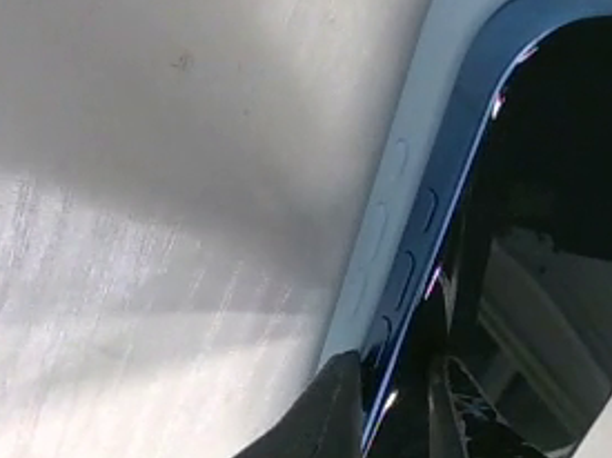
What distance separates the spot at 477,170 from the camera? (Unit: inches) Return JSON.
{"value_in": 4.6}
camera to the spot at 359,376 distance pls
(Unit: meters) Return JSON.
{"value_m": 0.138}
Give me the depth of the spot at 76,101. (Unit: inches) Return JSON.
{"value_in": 4.3}
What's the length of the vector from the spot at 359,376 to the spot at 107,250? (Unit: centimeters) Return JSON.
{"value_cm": 4.3}
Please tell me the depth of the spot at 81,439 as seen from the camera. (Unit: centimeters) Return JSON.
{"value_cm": 15.6}
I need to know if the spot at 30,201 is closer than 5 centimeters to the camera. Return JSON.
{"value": false}
